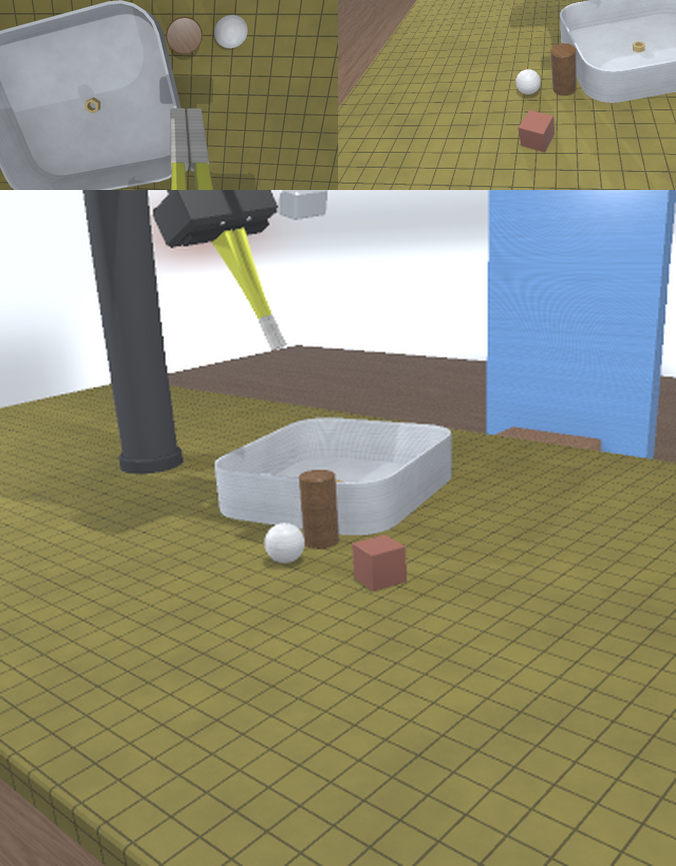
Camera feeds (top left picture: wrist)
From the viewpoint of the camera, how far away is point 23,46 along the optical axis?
329 millimetres

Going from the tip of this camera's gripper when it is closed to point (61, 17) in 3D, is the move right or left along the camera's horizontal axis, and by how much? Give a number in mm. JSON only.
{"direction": "left", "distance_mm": 131}

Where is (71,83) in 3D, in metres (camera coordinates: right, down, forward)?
(-0.143, -0.017, 0.339)

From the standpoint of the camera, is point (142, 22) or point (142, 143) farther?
point (142, 143)

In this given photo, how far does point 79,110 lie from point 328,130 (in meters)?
0.367

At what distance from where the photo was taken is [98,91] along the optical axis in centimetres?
34.0

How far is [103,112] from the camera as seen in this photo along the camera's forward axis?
0.348 m

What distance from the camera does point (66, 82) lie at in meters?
0.339

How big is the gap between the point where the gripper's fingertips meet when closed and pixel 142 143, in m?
0.244

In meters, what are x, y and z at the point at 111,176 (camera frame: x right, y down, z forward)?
(-0.085, 0.121, 0.343)

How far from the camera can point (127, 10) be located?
1.010 ft

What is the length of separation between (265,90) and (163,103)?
0.147 metres

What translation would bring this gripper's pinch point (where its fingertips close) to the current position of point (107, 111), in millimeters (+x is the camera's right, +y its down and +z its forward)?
(-100, 14, 219)

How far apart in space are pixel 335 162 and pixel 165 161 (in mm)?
256

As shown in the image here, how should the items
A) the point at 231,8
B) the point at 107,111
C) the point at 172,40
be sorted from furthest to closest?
the point at 107,111 → the point at 231,8 → the point at 172,40

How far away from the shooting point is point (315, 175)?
14.06 inches

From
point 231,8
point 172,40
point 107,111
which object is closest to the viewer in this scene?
point 172,40

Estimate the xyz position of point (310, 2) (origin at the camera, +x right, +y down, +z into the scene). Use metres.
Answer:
(0.180, -0.118, 0.294)

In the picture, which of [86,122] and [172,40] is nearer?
[172,40]

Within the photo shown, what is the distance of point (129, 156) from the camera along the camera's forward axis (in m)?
0.365

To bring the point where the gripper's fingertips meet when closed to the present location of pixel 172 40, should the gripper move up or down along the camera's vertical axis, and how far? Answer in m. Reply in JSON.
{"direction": "up", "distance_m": 0.067}

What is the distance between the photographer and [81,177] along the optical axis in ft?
1.184

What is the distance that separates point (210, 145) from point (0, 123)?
0.305 metres

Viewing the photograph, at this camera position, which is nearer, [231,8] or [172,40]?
[172,40]

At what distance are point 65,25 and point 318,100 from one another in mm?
368

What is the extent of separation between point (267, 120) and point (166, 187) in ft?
0.626

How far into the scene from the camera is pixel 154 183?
1.241 feet
